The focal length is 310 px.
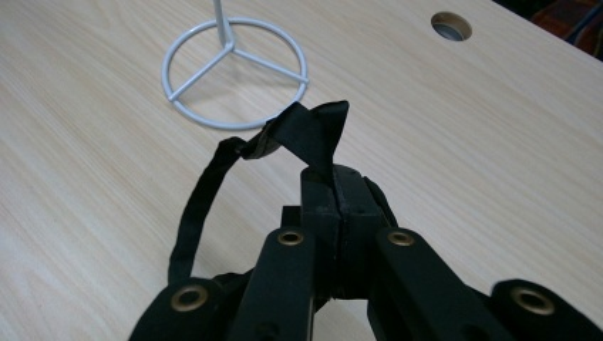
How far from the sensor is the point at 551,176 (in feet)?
0.93

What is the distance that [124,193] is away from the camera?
9.30 inches

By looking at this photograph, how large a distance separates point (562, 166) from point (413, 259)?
1.046ft

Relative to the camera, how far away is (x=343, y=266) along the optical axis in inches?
3.20

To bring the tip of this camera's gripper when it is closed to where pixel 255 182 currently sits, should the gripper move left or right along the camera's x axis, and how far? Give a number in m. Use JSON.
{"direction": "left", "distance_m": 0.046}

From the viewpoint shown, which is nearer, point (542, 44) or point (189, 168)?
point (189, 168)

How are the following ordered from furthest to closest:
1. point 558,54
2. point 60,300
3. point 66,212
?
1. point 558,54
2. point 66,212
3. point 60,300

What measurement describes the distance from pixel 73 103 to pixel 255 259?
210mm

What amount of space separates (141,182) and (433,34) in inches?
13.35

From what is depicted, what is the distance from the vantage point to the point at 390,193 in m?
0.26

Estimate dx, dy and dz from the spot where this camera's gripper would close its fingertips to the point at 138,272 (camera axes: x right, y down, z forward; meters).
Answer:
(-0.122, 0.064, 0.101)

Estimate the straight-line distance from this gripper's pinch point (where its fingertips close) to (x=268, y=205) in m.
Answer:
0.14

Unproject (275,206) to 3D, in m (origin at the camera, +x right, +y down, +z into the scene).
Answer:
(-0.020, 0.029, 0.243)

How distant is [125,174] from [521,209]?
13.04 inches

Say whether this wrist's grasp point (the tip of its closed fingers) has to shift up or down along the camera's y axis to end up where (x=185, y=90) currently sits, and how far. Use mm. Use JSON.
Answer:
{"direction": "up", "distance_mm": 77}

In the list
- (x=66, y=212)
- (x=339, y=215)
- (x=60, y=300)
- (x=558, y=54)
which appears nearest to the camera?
(x=339, y=215)

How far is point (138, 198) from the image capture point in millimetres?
236

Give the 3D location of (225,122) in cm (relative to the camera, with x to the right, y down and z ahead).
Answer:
(-6.5, -4.1, 26.7)

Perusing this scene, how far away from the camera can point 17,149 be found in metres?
0.24

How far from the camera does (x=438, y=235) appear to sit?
24.7 cm

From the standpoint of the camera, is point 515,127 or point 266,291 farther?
point 515,127

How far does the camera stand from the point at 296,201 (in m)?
0.25

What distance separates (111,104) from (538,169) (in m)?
0.39

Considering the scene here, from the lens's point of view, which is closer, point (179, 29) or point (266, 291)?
point (266, 291)

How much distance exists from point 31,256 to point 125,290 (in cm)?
7.0

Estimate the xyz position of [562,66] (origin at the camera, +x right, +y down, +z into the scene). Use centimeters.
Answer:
(29.9, -11.9, 35.1)

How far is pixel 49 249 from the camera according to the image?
0.21 meters
